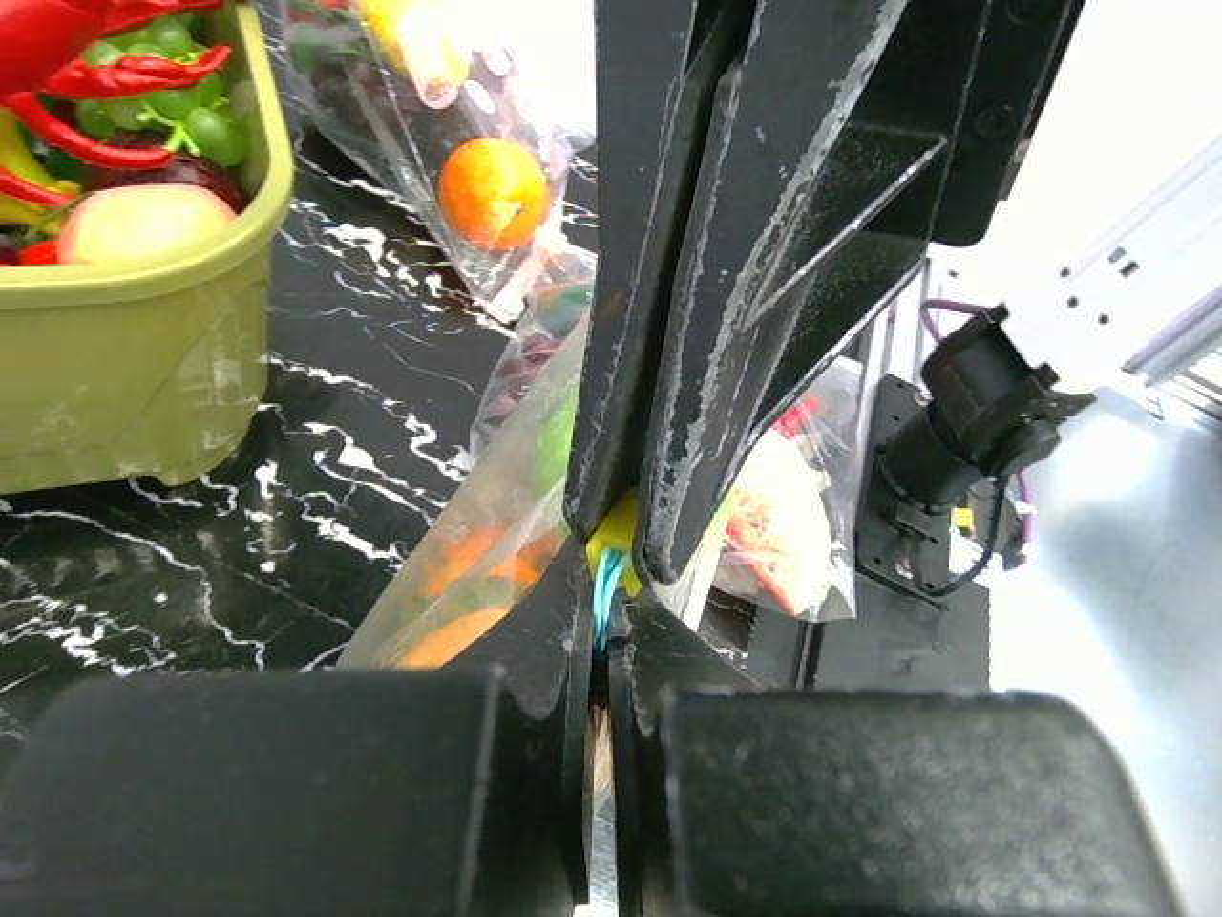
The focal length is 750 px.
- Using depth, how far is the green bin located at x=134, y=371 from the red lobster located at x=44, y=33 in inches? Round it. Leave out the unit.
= 6
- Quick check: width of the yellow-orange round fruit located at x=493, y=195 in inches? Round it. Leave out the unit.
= 3
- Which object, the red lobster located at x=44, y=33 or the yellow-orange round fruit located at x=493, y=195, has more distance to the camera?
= yellow-orange round fruit
